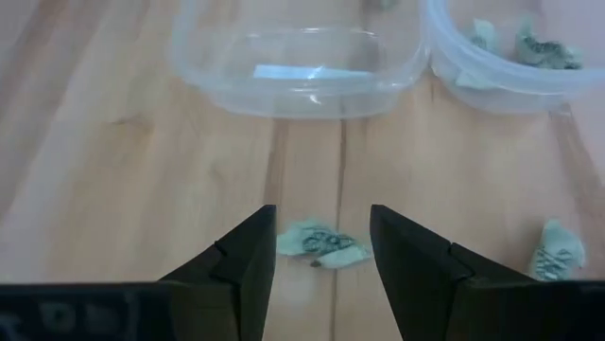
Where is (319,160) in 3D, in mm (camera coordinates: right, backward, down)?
(11, -187, -6)

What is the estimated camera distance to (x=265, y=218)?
0.302 feet

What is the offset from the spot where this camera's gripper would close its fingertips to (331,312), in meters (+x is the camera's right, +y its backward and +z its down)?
(0.005, -0.046, 0.053)

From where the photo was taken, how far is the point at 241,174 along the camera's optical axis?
192mm

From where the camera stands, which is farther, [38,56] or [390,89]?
[38,56]

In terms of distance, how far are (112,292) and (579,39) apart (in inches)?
9.98

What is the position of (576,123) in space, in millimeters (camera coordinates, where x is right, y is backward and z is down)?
(153, -170, -26)

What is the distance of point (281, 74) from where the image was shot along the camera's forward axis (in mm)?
213

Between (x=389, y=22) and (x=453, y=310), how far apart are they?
0.21m

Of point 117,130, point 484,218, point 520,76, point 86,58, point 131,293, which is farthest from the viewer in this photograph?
point 86,58

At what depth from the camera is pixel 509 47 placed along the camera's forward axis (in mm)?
189

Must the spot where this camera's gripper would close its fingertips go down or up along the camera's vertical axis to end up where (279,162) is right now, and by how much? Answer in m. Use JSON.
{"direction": "up", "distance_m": 0.023}

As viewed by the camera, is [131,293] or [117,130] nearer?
[131,293]

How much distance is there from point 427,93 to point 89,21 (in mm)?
290

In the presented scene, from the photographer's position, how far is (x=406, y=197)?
170 millimetres

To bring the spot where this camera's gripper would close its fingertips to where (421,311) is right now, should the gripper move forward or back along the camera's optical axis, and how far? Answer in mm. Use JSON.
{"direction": "back", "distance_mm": 36}

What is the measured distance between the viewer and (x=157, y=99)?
22.4 centimetres

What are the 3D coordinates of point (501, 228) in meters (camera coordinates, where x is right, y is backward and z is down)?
(0.103, -0.156, 0.030)

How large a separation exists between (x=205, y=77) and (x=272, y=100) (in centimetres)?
5.3

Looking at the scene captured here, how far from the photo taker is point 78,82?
0.800 feet

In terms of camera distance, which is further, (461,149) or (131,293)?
(461,149)

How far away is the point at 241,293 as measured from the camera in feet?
0.20

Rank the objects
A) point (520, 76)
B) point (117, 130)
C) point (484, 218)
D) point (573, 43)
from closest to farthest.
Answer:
point (520, 76), point (484, 218), point (573, 43), point (117, 130)

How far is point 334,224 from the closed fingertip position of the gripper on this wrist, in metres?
0.07

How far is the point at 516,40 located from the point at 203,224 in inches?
8.72

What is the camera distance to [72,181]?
21.2 cm

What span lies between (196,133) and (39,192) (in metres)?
0.12
